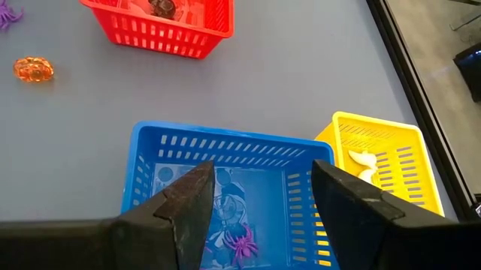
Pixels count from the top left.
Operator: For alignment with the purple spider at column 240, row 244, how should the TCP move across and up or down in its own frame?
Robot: left: 0.9 cm / down: 10.1 cm
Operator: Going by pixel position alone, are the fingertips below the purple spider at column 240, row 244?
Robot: no
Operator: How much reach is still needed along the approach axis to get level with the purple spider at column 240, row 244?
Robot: 6.1 cm
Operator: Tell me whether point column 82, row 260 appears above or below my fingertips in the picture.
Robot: below
